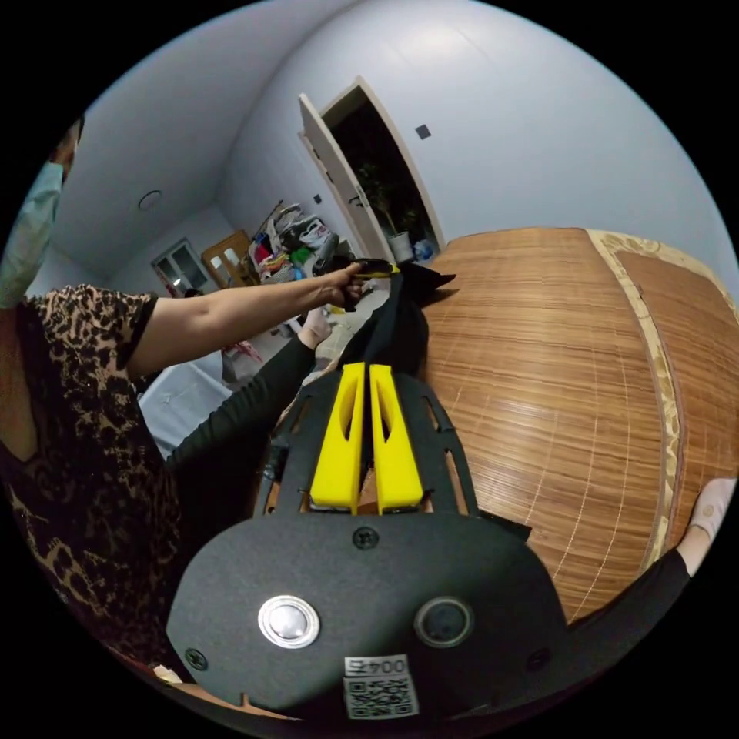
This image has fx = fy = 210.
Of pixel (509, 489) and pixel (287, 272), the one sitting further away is pixel (287, 272).
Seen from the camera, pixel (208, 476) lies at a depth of 43.5 cm.
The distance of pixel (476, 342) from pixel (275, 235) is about 362.8 cm.
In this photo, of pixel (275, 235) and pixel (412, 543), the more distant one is pixel (275, 235).
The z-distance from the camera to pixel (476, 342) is 53.9 cm.
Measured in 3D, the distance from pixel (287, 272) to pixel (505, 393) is 319.0 cm.
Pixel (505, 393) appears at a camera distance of 40.1 cm.
